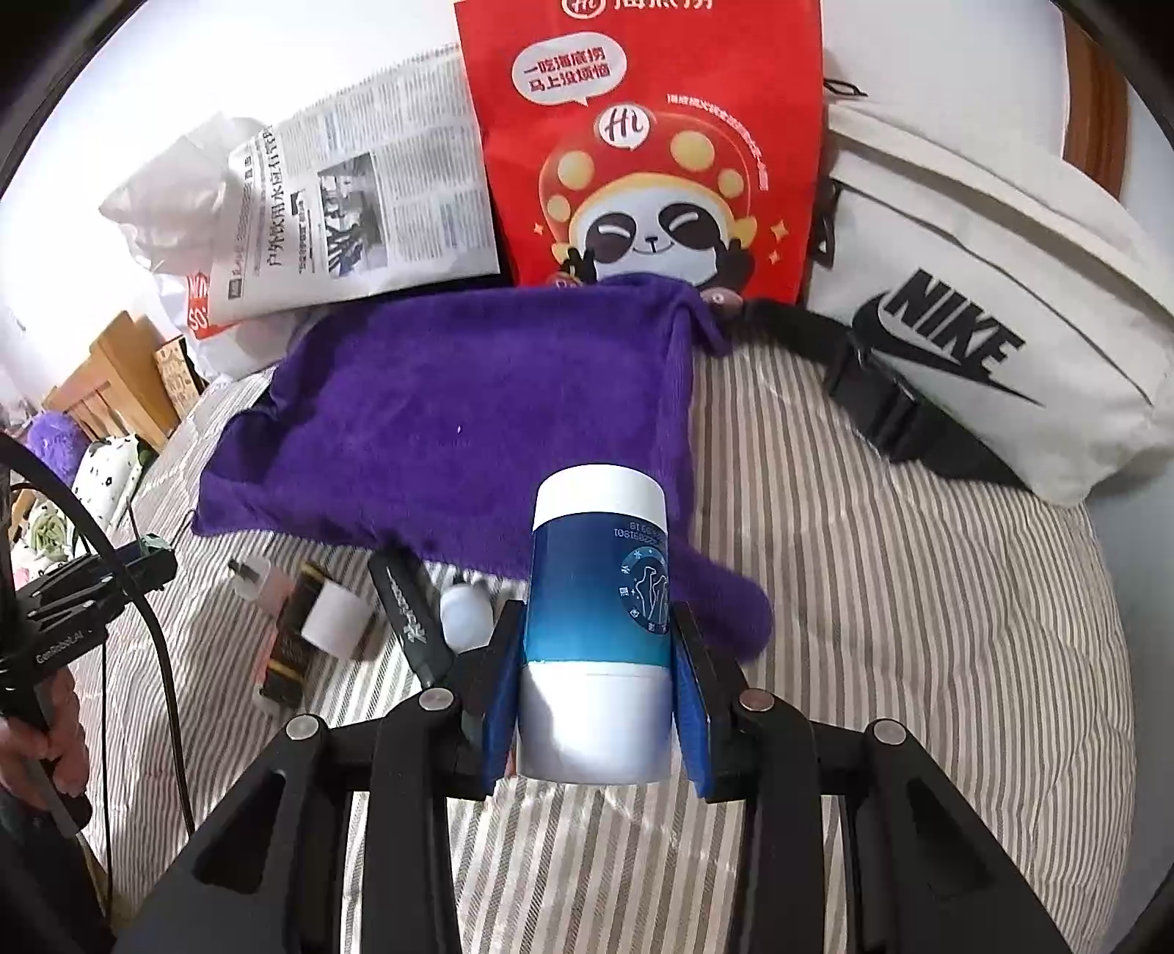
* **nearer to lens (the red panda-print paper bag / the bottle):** bottle
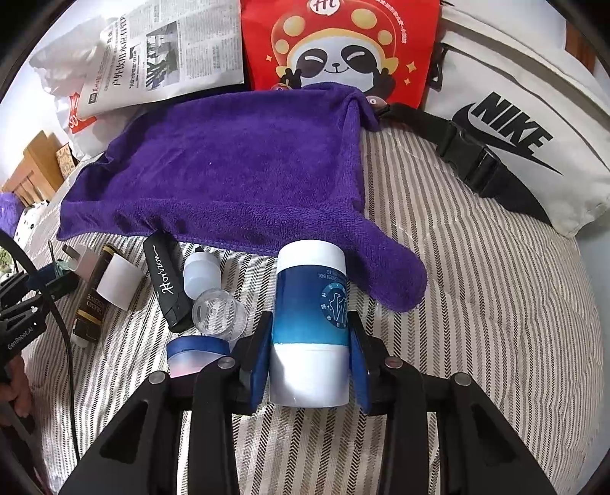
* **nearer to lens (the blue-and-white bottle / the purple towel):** blue-and-white bottle
